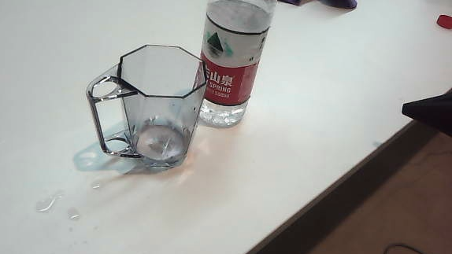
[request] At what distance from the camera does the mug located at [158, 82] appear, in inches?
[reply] Approximately 14.1 inches.
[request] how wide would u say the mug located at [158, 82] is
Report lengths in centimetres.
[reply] I'd say 9.8 centimetres.
